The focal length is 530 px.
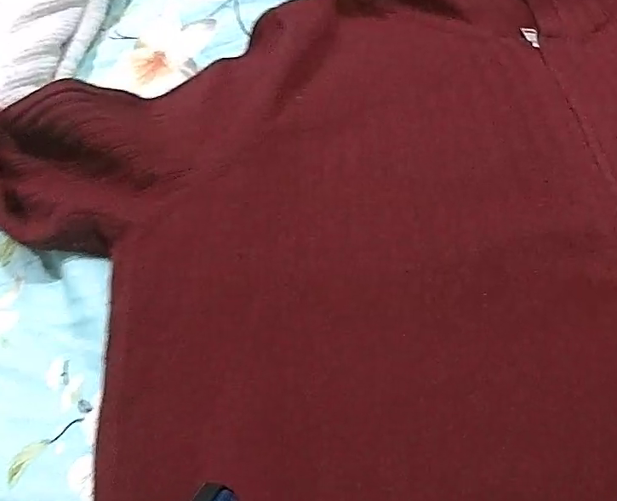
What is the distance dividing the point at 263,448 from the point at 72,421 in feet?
0.351

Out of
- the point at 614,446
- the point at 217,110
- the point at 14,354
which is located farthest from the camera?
the point at 217,110

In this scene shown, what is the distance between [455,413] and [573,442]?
1.57 inches

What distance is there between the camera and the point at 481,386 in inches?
6.40

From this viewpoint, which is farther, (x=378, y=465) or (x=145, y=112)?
(x=145, y=112)

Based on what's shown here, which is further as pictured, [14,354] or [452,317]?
[14,354]

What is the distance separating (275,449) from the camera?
6.79 inches

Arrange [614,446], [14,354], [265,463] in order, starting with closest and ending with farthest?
[614,446] < [265,463] < [14,354]

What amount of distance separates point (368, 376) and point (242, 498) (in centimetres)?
6.2

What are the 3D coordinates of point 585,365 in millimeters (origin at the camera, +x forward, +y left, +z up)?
(155, -92, -37)

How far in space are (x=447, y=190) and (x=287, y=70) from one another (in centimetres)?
14.5

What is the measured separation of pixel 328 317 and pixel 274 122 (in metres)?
0.134

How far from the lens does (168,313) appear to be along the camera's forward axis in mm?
226

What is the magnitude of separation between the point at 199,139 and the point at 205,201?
0.053 metres

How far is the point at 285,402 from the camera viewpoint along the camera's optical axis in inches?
7.16

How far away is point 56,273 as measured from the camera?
28.3cm

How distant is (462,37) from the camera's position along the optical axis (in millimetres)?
300

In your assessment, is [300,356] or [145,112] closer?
[300,356]

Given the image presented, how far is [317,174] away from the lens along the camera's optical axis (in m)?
0.251

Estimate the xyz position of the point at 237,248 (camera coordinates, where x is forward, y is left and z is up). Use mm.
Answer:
(236, 32, 1)

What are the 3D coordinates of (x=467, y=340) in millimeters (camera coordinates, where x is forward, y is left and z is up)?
(175, -55, -31)

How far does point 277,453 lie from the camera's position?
0.171 meters

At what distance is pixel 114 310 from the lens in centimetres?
23.9
